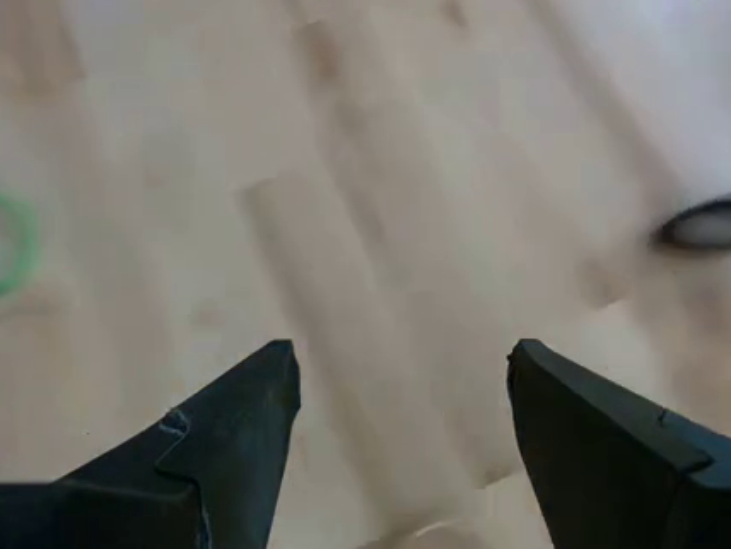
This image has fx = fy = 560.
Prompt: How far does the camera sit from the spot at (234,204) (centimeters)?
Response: Approx. 24.5 centimeters.

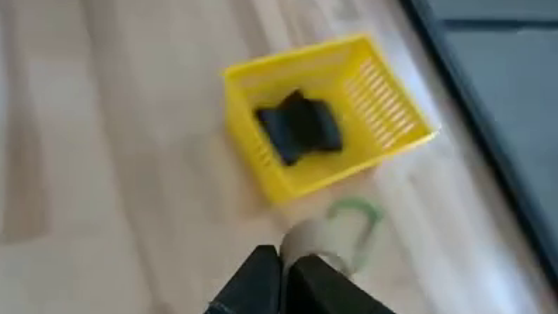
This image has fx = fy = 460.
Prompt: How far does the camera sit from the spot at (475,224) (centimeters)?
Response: Approx. 43.5 centimeters.

